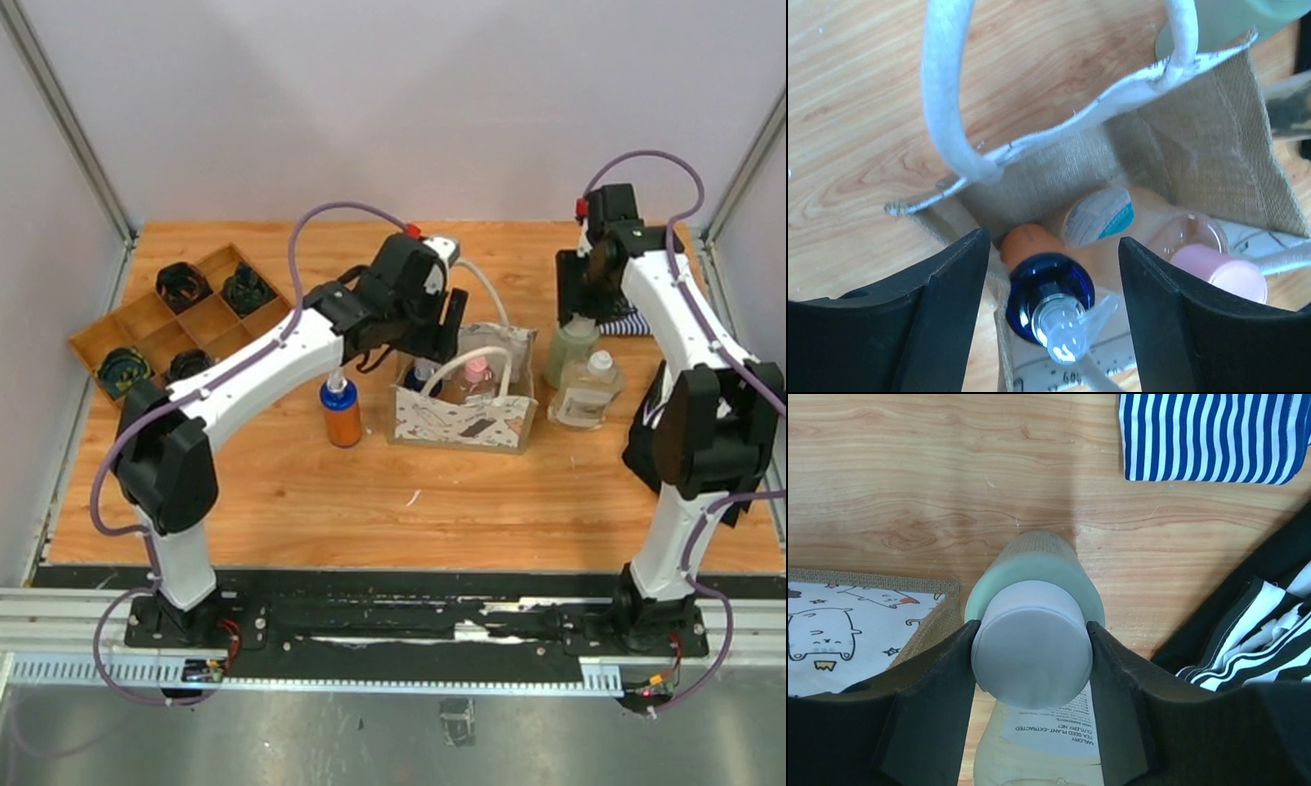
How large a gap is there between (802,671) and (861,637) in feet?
0.12

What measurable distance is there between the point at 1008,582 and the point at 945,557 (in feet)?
0.45

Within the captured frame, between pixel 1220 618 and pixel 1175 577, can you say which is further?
pixel 1175 577

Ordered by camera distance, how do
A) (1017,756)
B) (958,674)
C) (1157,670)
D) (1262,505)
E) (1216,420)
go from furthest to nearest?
(1262,505), (1216,420), (1017,756), (958,674), (1157,670)

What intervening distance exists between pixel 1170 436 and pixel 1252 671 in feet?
0.67

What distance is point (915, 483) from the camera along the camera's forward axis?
247mm

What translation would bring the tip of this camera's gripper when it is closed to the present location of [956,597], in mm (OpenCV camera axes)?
(-74, -11, 132)

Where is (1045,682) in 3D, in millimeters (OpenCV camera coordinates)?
(-1, 38, 127)

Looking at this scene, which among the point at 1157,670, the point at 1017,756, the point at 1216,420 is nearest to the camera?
the point at 1157,670

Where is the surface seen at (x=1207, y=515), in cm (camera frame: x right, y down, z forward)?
(12.9, -5.9, 25.6)

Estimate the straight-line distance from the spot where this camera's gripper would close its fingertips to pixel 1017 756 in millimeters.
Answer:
78

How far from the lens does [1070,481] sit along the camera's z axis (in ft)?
0.81

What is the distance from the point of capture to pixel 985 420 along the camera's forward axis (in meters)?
0.23

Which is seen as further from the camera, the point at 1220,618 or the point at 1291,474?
the point at 1220,618

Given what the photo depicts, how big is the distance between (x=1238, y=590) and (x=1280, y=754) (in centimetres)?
25.9

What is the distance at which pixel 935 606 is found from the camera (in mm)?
251

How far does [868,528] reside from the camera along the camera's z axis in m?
0.26

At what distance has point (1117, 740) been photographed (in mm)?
87

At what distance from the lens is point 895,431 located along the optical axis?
23.3 cm

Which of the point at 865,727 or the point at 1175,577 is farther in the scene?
the point at 1175,577

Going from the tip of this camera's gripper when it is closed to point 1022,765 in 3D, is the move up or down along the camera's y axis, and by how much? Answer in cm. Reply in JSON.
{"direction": "down", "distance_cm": 7.6}

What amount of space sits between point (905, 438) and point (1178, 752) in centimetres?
26.2

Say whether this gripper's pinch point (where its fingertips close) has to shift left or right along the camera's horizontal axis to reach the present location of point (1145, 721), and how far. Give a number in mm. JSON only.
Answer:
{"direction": "right", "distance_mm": 26}

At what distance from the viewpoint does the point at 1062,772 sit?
0.549ft

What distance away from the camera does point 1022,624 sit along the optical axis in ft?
0.40

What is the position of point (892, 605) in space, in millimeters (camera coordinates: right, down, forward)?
(-118, 13, 242)
